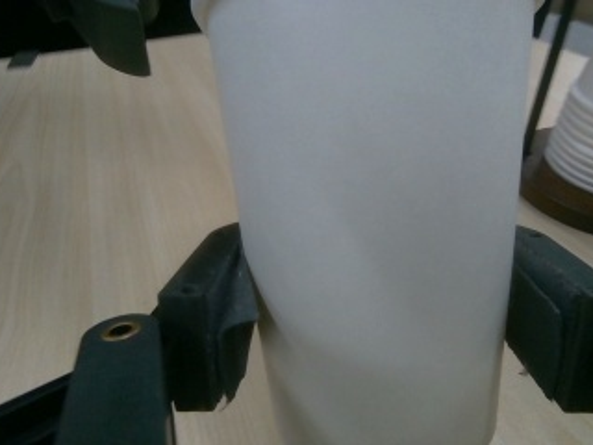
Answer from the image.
[request] Less than 170mm from the camera: is that where point [577, 69] is?
[1] No
[2] Yes
[reply] [1]
[request] distance camera point [369, 108]
[1] 90mm
[2] 55mm
[3] 238mm
[4] 146mm
[reply] [2]
[request] What is the depth separation between point [479, 290] and point [154, 230], the farther of the two?
[1] 159mm
[2] 92mm
[reply] [1]
[request] Please tell me the depth of point [460, 49] as seen from the camera.
[1] 53mm
[2] 112mm
[3] 238mm
[4] 505mm
[reply] [1]
[request] the depth at point [256, 101]?
[1] 118mm
[2] 224mm
[3] 62mm
[reply] [3]
[request] How far off is point [479, 290] from point [256, 101]?
[1] 161mm
[2] 89mm
[3] 49mm
[4] 293mm
[reply] [3]
